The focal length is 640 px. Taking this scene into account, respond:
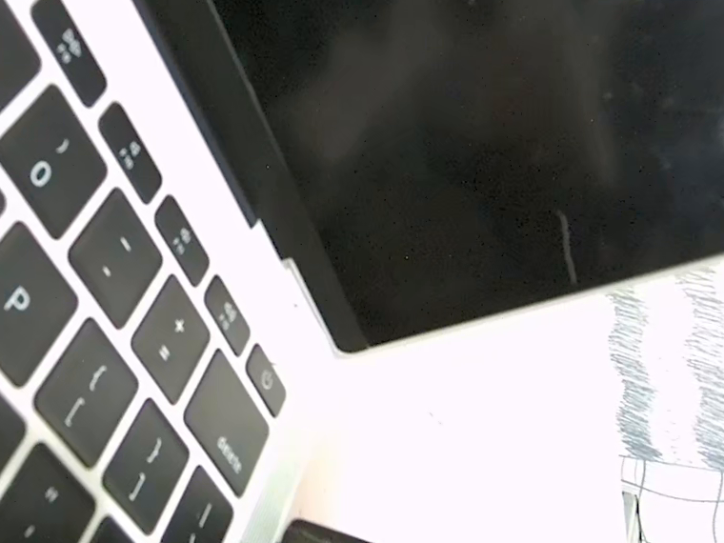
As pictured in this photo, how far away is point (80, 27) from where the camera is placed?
9.0cm

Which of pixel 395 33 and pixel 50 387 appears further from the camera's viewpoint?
pixel 395 33

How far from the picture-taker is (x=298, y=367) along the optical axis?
0.487ft

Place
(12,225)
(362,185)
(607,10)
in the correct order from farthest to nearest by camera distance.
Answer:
1. (362,185)
2. (607,10)
3. (12,225)

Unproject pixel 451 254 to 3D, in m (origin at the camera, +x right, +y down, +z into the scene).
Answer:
(0.016, -0.003, 0.149)

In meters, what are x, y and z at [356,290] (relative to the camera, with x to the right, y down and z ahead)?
(-0.003, 0.004, 0.156)

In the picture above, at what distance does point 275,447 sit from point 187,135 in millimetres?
65

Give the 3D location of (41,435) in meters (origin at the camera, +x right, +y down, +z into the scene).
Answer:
(-0.044, 0.022, 0.082)

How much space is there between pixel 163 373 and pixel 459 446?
7.76 inches

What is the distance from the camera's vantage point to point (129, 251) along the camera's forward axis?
0.099 meters

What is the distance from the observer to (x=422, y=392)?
9.87 inches

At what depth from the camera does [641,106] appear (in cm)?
12.6

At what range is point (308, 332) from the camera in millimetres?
152

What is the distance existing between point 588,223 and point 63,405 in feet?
0.341

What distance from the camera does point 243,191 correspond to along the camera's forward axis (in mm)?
130

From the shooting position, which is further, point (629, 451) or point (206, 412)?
point (629, 451)

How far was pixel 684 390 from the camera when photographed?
28.44 inches

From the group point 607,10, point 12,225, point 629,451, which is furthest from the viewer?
point 629,451

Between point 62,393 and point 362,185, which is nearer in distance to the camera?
point 62,393

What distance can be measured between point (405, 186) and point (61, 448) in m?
0.082

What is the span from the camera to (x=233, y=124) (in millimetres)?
123

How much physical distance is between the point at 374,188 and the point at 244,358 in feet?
0.137
